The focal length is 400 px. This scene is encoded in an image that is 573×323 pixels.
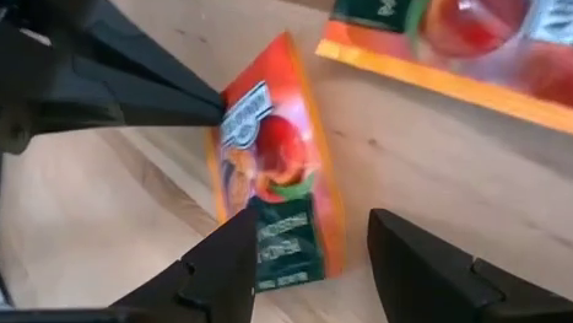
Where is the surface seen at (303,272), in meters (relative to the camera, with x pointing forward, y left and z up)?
(0.130, -0.006, -0.036)

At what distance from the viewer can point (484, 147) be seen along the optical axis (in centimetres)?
9.6

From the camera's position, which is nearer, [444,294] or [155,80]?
[444,294]

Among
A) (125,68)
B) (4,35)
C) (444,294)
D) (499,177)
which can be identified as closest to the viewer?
(444,294)

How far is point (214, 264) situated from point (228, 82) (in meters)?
0.101

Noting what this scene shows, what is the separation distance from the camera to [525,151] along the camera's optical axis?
9.0 cm

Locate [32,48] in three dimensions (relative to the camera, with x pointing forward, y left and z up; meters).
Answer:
(0.127, 0.083, 0.037)

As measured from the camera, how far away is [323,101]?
0.127 m

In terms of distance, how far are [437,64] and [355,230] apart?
0.173 feet

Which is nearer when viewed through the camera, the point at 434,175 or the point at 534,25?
the point at 534,25

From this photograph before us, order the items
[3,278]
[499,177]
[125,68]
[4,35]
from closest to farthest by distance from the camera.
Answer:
1. [499,177]
2. [4,35]
3. [125,68]
4. [3,278]

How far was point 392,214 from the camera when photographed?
0.102 meters

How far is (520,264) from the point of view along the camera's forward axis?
0.091 m

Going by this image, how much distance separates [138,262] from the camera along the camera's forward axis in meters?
0.212

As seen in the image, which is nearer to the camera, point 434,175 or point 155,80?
point 434,175

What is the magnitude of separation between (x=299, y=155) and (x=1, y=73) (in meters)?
0.097

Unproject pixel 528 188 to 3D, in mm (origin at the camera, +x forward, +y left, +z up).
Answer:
(90, -54, -6)

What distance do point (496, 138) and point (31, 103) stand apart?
13.9 centimetres

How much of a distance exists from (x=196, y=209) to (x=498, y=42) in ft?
0.431

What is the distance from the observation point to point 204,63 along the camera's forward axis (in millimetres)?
169

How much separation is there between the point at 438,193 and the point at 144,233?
0.515 ft

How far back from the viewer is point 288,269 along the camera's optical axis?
0.439 feet

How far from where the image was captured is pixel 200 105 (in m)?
0.153
